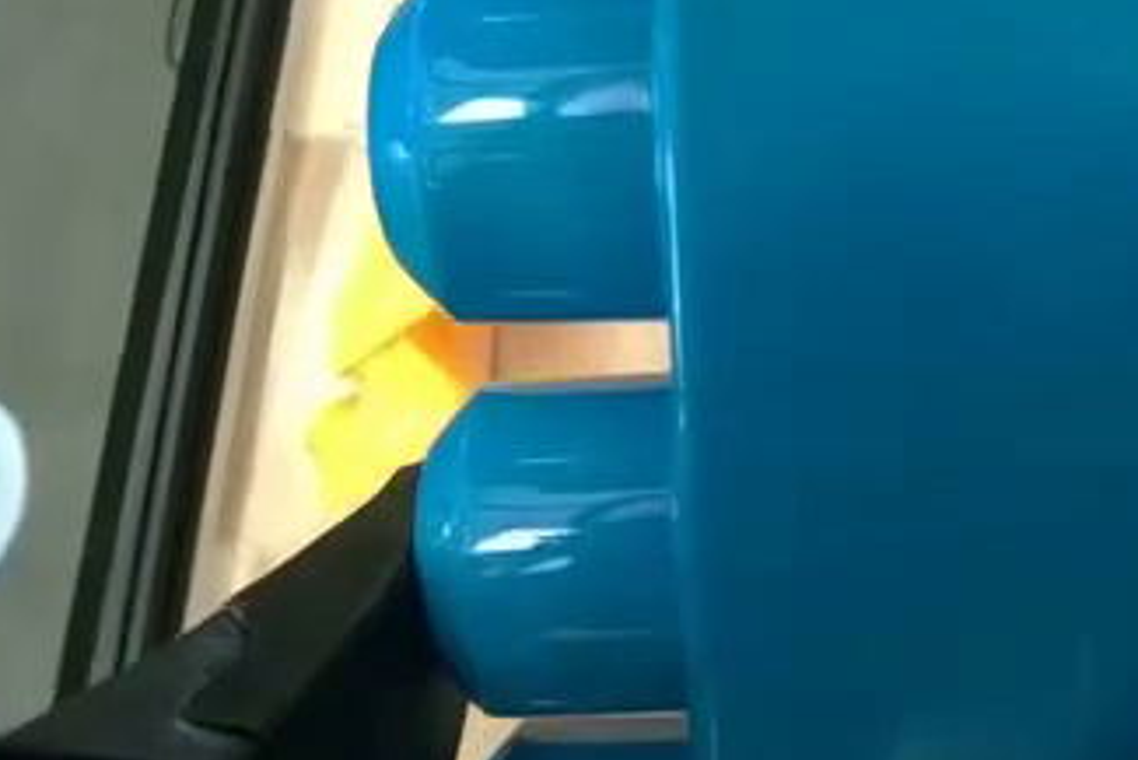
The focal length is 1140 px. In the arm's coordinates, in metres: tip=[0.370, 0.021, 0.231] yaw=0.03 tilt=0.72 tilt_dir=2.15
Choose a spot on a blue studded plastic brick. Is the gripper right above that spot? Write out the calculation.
Blue studded plastic brick: pixel (964, 281)
Where the gripper would land: (794, 520)
Offset right in the image ≈ 0.024 m
Offset up in the image ≈ 0.011 m
Image right, in the arm's axes = (cos(yaw), sin(yaw)) = (cos(0.03), sin(0.03)) = (1.000, 0.030)
Image up, in the arm's axes = (-sin(yaw), cos(yaw)) = (-0.030, 1.000)
Move = offset right × image right + offset up × image up = 0.024 × (1.000, 0.030) + 0.011 × (-0.030, 1.000) = (0.024, 0.012) m
Goal = tip + move = (0.370, 0.021) + (0.024, 0.012) = (0.394, 0.033) m
Length of the move = √(0.024² + 0.012²) = 0.027 m
Lined up (within 0.02 m)? 0.027 ≥ 0.02, so no
